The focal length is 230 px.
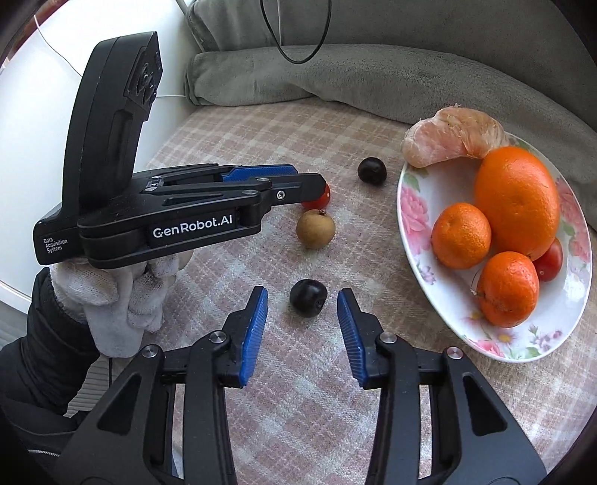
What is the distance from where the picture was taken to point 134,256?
0.072 meters

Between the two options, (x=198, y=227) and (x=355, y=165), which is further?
(x=355, y=165)

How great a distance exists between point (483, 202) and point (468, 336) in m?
0.077

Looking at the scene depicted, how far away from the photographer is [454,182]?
0.461 ft

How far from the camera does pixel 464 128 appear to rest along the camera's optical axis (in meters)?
0.114

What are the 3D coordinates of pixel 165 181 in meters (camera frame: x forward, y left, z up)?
(0.130, 0.087, 0.035)

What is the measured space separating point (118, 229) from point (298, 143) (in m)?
0.197

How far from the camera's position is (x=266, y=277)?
0.171 m

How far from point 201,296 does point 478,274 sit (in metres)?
0.202

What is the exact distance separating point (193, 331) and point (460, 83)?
31.5cm

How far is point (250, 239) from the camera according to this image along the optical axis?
191 mm

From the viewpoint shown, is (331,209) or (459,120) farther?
(331,209)

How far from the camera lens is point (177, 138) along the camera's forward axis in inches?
13.03

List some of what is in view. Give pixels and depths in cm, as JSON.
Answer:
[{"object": "brown longan", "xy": [315, 228], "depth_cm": 14.9}, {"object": "dark plum", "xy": [308, 297], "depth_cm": 13.6}]

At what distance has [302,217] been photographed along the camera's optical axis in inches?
6.16

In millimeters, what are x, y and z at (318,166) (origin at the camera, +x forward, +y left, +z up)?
(204, -18, 62)

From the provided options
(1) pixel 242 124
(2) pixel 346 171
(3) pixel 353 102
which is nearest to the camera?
(2) pixel 346 171

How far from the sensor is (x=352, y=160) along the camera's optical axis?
0.644ft
